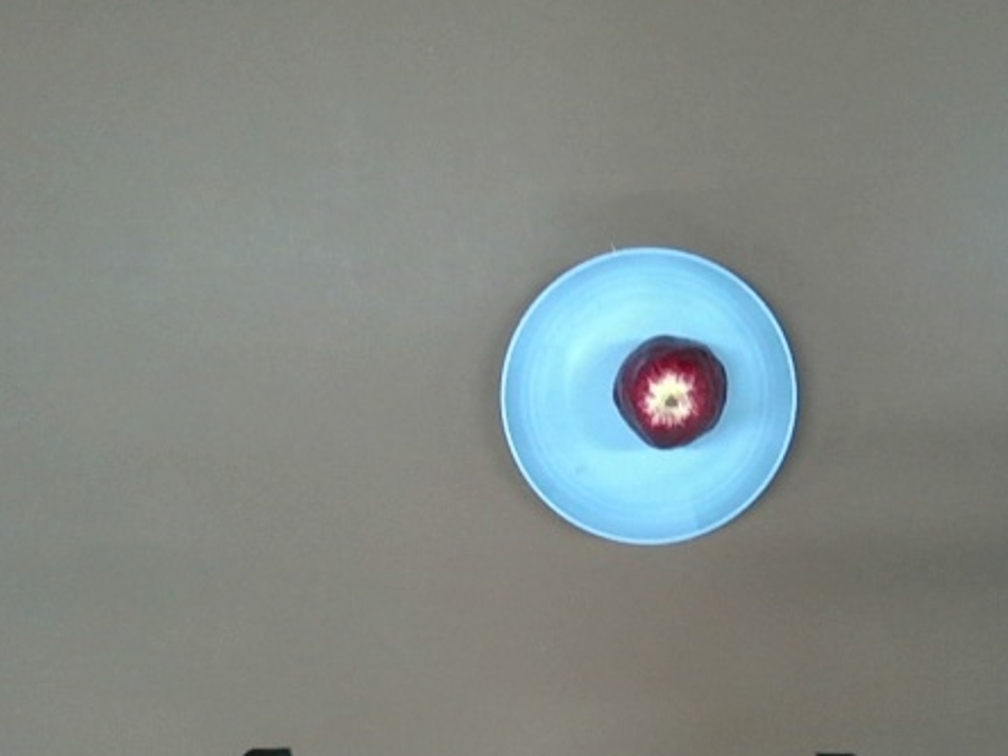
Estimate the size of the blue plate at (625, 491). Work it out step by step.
Real span ≈ 20.0 cm
Edges: (649, 248), (649, 543)
Apparent span = 543 - 248 = 295 px
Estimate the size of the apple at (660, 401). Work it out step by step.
Real span ≈ 6.7 cm
Edges: (633, 429), (710, 352)
Apparent span = sqrt((710 - 633)^2 + (429 - 352)^2) = 109 px
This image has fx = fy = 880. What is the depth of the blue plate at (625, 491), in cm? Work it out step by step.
Distance = focal length * real span / apparent span = 880 * 20.0 / 295 = 59.7 cm
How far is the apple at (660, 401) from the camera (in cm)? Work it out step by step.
Distance = focal length * real span / apparent span = 880 * 6.7 / 109 = 54.1 cm
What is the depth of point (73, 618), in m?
0.674
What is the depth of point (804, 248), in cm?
59.2
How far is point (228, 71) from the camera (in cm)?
59.5
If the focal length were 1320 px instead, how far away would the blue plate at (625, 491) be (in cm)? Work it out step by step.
Distance = focal length * real span / apparent span = 1320 * 20.0 / 295 = 89.5 cm
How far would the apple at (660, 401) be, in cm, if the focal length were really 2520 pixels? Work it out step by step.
Distance = focal length * real span / apparent span = 2520 * 6.7 / 109 = 154.9 cm
